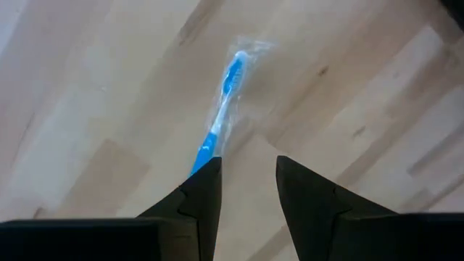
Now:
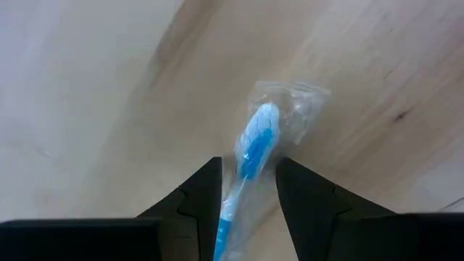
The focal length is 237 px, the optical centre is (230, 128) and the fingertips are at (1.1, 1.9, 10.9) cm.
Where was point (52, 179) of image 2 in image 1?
[102, 109]
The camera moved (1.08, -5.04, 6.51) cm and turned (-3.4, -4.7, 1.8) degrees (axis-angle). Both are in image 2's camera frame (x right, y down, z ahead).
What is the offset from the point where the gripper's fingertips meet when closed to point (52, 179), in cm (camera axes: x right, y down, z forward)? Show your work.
Match in image 1: (102, 109)
Lens distortion: small
Corrected for the turn = (102, 109) rotated by (3.4, 4.7, -1.8) degrees = (125, 99)
Disparity in y = 99 - 179 = -80 px
Pixels from centre = 99 - 128 = -29 px
Depth = (focal length × move down - pixels from centre × move ahead) / disparity = (237 × (-5.04) - (-29) × 6.51) / (-80) = (-1194.48 - (-188.79)) / (-80) = -1005.69 / (-80) = 12.6 cm
Right of the camera = (x - centre x) × depth / focal length = (52 - 230) × 12.6 / 237 = -9.5 cm
Down from the camera = (y - centre y) × depth / focal length = (179 - 128) × 12.6 / 237 = 2.7 cm
Offset = (right, down, depth) - fingertips = (-9.5, 2.7, 12.6) - (1.1, 1.9, 10.9) = (-10.6, 0.8, 1.7) cm
Between the fingers? no
